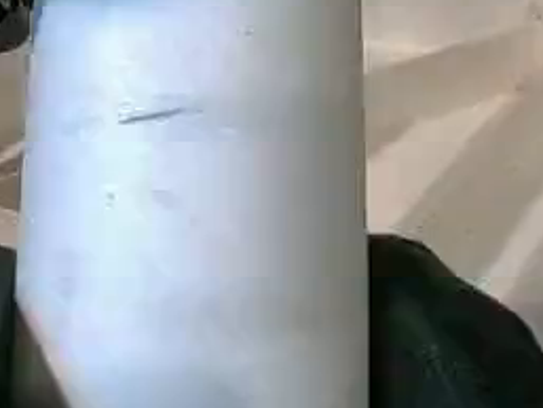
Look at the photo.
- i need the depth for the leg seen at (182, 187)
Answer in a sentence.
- The leg seen at (182, 187) sits about 8.6 cm away.
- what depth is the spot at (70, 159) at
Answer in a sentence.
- It's roughly 9.0 cm from the lens.
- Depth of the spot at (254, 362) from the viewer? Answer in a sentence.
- It's 8.4 cm away.
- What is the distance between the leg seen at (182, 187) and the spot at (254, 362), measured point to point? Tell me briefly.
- Around 1.9 cm, point to point.
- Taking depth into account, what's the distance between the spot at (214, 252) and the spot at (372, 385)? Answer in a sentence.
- It's about 2.3 cm.
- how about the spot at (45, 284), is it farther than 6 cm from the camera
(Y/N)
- Y.
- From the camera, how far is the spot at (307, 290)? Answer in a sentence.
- The camera is 8.7 cm from the spot at (307, 290).
